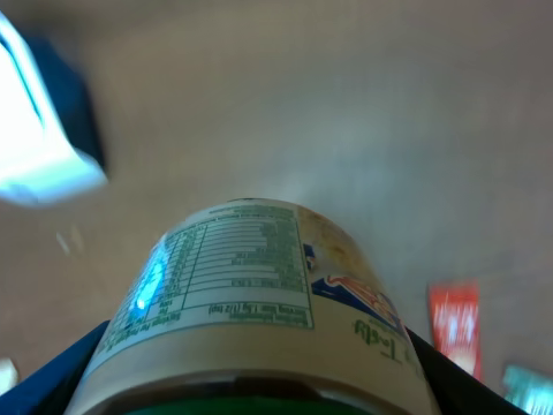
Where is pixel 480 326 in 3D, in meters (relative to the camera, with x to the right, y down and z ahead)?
(0.142, 0.083, 0.267)

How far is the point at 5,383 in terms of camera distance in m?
0.313

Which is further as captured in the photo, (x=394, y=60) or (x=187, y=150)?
(x=187, y=150)

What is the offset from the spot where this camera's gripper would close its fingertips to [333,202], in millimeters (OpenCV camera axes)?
(49, -38, 194)

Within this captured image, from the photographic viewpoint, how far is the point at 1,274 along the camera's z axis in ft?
1.087

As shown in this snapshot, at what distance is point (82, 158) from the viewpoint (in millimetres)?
288

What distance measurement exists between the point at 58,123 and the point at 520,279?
1.144ft

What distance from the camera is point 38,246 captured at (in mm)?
327

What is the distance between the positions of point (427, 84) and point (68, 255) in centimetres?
32.8

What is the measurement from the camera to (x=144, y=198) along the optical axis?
12.32 inches

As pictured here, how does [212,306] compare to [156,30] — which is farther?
[156,30]

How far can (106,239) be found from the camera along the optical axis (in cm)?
31.6

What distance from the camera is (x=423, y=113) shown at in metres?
0.282

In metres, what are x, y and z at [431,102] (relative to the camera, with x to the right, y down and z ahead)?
(0.114, -0.078, 0.282)

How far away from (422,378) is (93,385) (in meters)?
0.057

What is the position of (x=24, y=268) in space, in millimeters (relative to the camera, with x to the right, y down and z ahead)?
(-231, 55, 328)

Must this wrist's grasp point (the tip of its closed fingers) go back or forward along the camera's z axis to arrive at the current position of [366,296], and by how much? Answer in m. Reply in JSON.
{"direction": "back", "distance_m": 0.019}

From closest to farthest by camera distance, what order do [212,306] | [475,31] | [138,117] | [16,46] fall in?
[212,306] < [16,46] < [475,31] < [138,117]

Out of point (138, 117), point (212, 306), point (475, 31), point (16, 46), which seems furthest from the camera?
point (138, 117)

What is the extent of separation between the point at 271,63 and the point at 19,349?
0.336 m

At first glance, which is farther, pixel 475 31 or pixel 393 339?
pixel 475 31

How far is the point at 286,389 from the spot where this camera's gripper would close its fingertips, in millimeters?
41

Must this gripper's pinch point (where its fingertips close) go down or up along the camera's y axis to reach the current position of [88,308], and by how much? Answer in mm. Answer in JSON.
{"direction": "down", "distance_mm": 53}

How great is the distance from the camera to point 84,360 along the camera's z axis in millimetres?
70

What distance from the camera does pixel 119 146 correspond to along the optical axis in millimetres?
319

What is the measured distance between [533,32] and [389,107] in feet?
0.361

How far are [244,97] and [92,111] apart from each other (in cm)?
14.1
